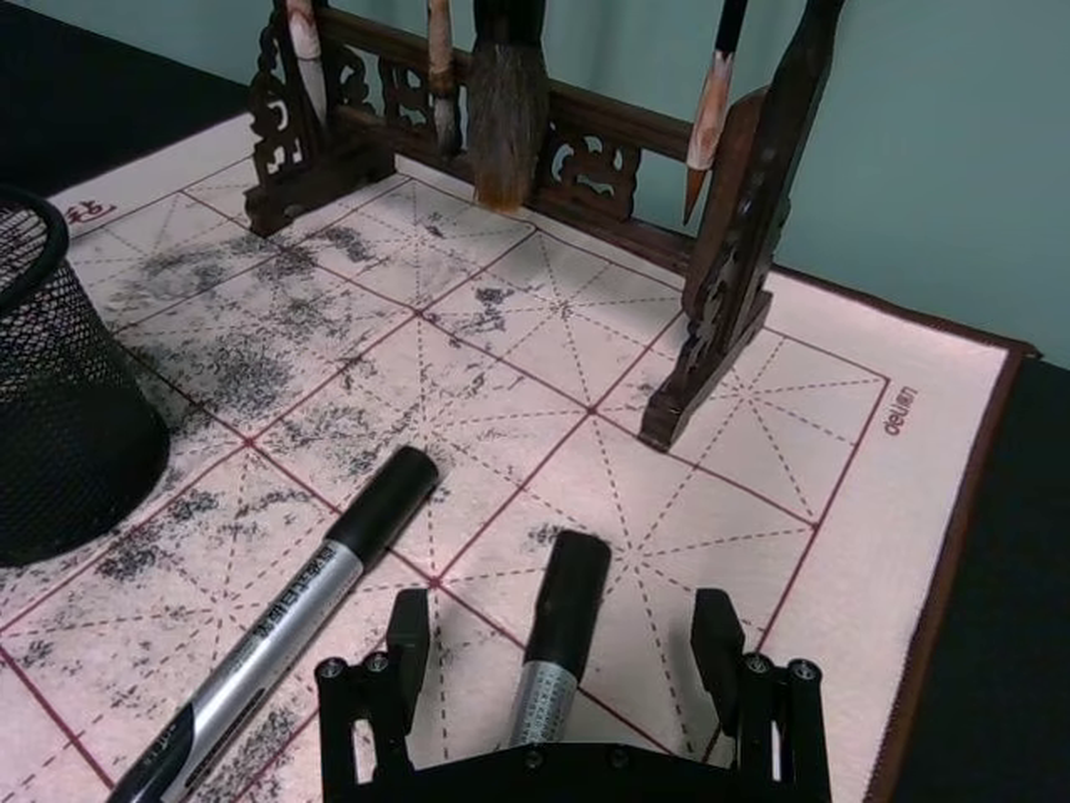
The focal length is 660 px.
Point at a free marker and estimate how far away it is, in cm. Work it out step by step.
Location: (308, 606)
Endpoints: (258, 621), (299, 655)
Size in pixels = sqrt((299 - 258)**2 + (655 - 621)**2) = 53 px
Real size ~ 1.6 cm
Depth = focal length * real size / size in pixels = 660 * 1.6 / 53 = 19.9 cm
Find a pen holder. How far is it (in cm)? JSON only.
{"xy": [61, 420], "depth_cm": 20.6}
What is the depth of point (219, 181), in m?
0.401
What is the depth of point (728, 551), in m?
0.235
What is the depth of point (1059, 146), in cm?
27.3
